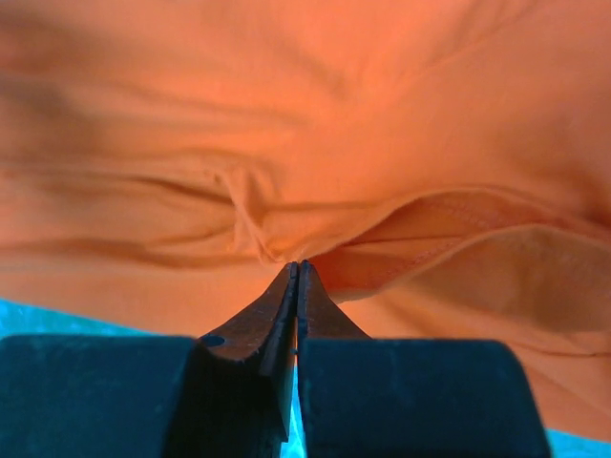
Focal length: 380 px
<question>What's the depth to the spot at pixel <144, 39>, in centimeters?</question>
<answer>Approx. 18.3 centimeters.</answer>
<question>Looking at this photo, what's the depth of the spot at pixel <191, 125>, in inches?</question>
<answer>Approx. 7.5 inches.</answer>
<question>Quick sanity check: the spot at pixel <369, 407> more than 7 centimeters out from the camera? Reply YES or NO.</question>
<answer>NO.</answer>
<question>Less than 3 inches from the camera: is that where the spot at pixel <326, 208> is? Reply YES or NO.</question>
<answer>NO.</answer>
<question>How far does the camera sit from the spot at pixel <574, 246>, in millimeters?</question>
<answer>Approx. 145 millimeters.</answer>
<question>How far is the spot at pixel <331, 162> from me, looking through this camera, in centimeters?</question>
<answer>Approx. 17.1 centimeters.</answer>
